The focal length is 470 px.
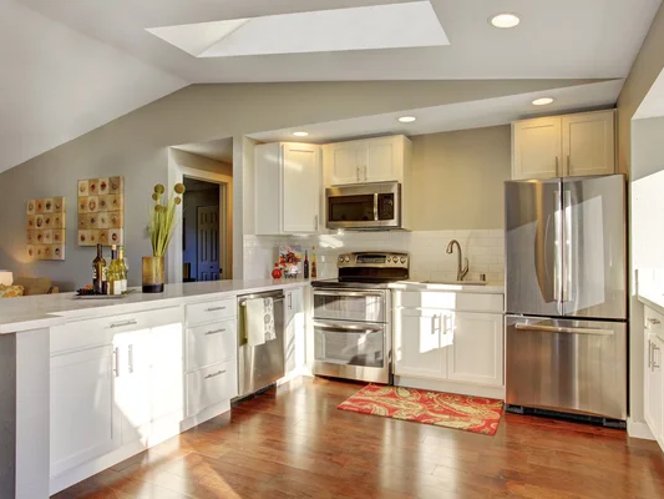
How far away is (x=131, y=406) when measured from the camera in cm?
250

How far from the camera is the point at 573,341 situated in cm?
308

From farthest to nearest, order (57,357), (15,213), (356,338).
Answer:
(15,213) > (356,338) > (57,357)

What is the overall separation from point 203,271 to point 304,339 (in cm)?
355

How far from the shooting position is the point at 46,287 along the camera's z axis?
5439 mm

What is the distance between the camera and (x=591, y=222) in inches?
119

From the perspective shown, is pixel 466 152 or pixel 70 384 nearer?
pixel 70 384

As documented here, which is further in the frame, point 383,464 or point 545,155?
point 545,155

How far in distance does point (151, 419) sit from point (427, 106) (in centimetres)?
279

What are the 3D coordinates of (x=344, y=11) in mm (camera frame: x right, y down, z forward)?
(77, -1451, 2882)

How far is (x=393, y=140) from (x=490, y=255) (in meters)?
1.31

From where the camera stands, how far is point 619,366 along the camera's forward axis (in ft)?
9.76

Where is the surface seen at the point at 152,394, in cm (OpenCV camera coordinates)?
(-100, 81, 263)

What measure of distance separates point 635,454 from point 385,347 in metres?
1.79

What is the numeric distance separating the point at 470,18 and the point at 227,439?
8.74 ft

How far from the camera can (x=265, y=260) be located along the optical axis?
15.3 feet

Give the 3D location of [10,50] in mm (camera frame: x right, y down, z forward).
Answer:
(-2511, -1553, 3715)

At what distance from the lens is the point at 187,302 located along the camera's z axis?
114 inches

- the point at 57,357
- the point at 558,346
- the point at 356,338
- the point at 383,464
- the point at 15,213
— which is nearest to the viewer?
the point at 57,357

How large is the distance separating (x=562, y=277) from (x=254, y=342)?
216 centimetres

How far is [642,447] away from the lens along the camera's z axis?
107 inches

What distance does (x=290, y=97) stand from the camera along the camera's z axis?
4079 mm
